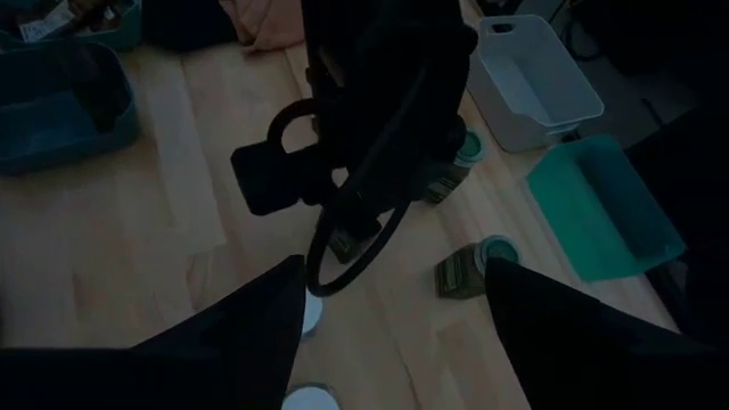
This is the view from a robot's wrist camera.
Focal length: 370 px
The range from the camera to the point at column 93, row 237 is 0.364 m.
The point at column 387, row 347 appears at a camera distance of 0.393 m.
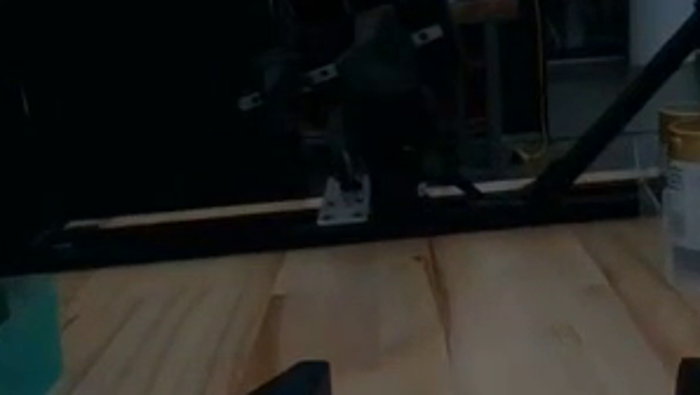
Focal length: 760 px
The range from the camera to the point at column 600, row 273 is 0.609 m.
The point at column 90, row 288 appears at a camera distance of 0.727 m.
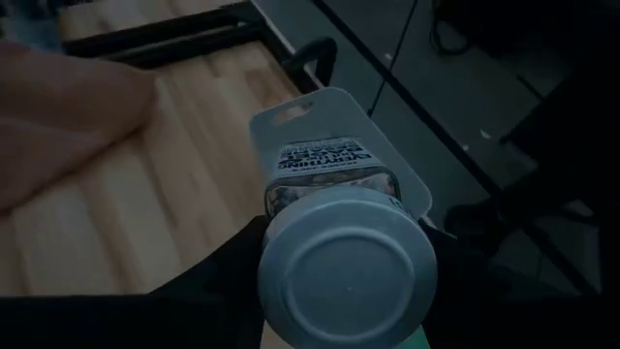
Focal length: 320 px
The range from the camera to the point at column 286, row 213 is 0.077 m.
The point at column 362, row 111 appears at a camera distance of 0.395 m.
